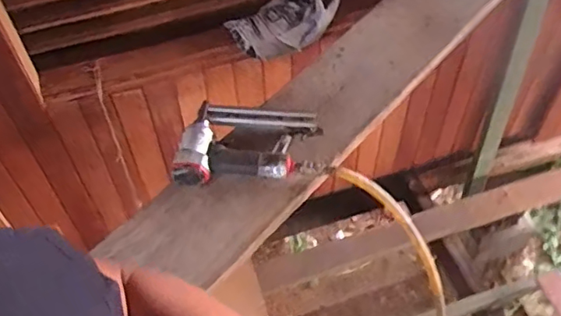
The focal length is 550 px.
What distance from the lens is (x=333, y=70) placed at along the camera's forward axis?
41.61 inches

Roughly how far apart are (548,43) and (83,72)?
117.8 centimetres

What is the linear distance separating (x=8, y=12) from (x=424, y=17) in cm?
84.3

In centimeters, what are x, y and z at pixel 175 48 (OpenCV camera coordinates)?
(-22.1, -23.0, 114.4)

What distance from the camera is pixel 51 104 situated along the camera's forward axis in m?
1.094

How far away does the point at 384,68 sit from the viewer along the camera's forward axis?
3.467 feet

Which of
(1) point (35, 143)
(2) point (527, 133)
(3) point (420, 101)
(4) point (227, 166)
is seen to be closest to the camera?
(4) point (227, 166)

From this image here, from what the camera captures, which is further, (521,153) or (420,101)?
(521,153)

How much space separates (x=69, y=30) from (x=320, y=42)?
540 millimetres

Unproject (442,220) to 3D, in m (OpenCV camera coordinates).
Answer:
(0.477, 0.183, 1.646)

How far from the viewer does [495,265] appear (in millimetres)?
2378

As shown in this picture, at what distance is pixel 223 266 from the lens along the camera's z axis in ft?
2.662

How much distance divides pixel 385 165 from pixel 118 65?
0.895 metres

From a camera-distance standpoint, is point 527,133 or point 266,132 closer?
point 266,132

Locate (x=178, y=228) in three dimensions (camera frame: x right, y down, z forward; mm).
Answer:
(-162, 112, 868)

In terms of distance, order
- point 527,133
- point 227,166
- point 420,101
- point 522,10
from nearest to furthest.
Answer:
point 227,166
point 522,10
point 420,101
point 527,133

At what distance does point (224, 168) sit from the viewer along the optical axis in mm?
893

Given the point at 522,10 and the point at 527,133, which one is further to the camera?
the point at 527,133

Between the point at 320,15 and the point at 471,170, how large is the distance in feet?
2.961

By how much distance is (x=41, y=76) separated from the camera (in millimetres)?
1108

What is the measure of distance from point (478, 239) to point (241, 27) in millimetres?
1576

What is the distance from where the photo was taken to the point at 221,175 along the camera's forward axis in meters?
0.912

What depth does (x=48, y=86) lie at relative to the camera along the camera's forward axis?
3.612 feet
